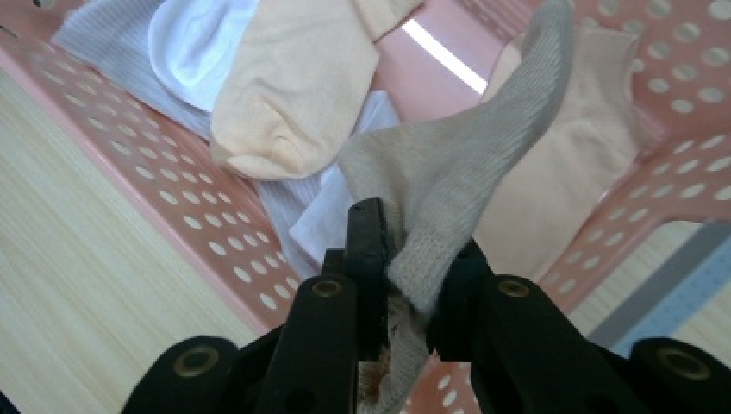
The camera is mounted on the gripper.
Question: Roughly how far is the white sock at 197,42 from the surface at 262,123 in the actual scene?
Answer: 67 mm.

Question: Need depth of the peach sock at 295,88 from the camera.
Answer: 199 mm.

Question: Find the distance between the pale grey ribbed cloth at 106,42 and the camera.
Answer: 203 mm.

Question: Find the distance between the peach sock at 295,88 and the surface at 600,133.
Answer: 162 mm.

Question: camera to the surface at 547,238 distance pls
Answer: 201 mm.

